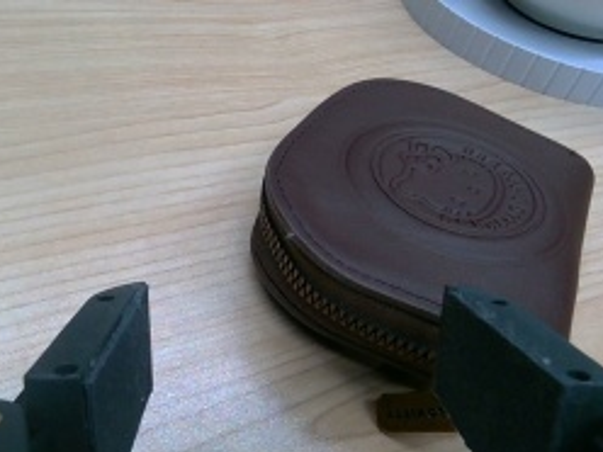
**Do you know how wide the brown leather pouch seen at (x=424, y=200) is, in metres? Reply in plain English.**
The physical width of the brown leather pouch seen at (x=424, y=200) comes out to 0.083 m.

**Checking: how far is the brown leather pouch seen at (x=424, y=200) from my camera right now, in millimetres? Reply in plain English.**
Seen from the camera, the brown leather pouch seen at (x=424, y=200) lies at a depth of 138 mm.

